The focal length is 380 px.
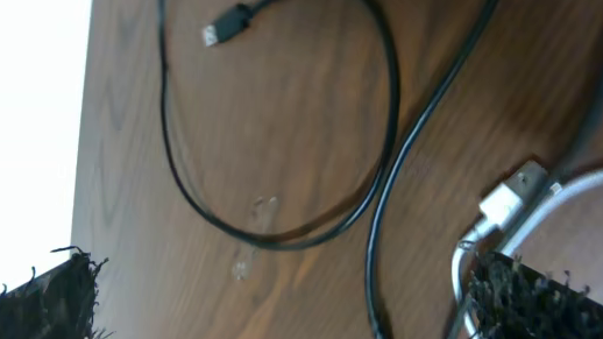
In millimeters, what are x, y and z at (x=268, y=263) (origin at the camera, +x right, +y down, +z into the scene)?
(-22, 62, 252)

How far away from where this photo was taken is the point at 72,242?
557mm

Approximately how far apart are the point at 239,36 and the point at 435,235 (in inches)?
6.26

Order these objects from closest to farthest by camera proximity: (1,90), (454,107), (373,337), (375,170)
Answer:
(454,107), (375,170), (373,337), (1,90)

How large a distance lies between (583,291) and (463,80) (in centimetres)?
8.4

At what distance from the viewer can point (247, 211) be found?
25.7 centimetres

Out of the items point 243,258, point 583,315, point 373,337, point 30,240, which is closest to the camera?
point 583,315

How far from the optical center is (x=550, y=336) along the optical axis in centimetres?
6.8

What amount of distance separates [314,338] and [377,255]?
8.0cm

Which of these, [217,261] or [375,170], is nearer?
[375,170]

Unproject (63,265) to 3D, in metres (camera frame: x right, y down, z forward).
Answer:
(-0.055, 0.022, 0.084)

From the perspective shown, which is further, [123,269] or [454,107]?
[123,269]

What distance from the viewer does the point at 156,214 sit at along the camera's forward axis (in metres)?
0.352

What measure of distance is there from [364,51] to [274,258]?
0.141 m

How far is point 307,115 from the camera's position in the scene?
0.670 ft

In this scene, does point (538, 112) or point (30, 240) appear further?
point (30, 240)

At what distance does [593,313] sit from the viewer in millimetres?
66

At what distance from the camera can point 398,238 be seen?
0.598 ft

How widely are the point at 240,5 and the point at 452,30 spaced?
4.96 inches

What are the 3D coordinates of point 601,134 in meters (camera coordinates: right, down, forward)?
(0.094, -0.011, 0.124)

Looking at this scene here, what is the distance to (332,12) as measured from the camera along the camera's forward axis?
18.1 cm

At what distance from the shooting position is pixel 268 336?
0.879ft

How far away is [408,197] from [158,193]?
0.800 feet
